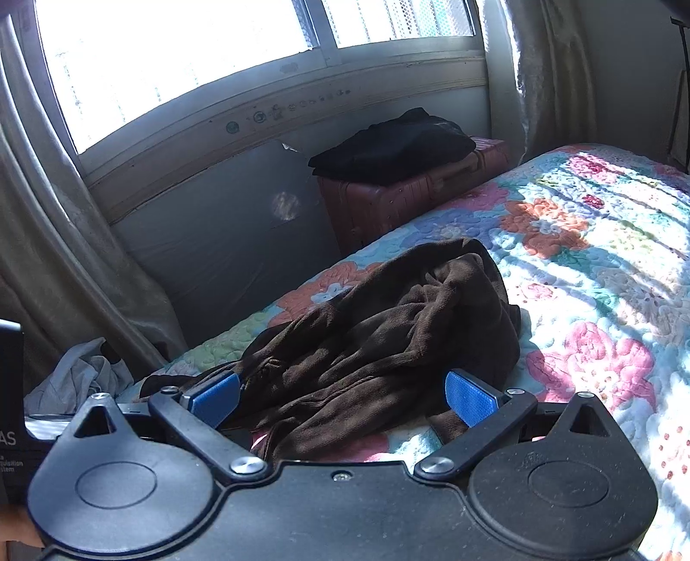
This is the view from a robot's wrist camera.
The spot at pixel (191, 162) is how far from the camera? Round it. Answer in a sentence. Relative to the camera, the spot at pixel (191, 162) sits at a depth of 63 centimeters.
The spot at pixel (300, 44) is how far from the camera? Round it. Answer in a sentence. Relative to the camera, the spot at pixel (300, 44) sits at a depth of 63 centimeters.
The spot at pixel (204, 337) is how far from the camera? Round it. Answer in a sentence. Relative to the camera, the spot at pixel (204, 337) sits at a depth of 85 centimeters.
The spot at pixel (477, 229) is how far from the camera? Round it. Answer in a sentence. Relative to the camera, the spot at pixel (477, 229) sits at a depth of 47 centimeters.
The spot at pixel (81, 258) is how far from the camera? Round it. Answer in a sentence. Relative to the camera, the spot at pixel (81, 258) sits at a depth of 42 centimeters.
